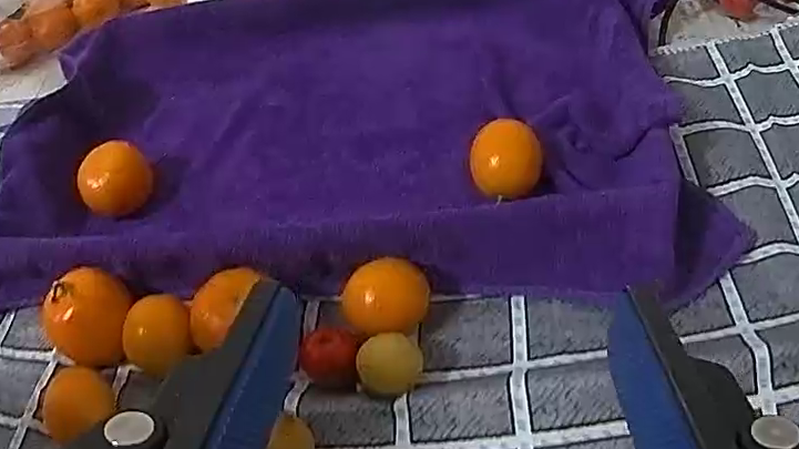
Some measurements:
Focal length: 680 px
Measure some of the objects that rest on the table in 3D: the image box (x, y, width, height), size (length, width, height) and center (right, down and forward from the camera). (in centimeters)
- yellow-green fruit: [356, 333, 67, 65], [2.3, 1.7, 1.5], [-0.3, 5.4, 24.9] cm

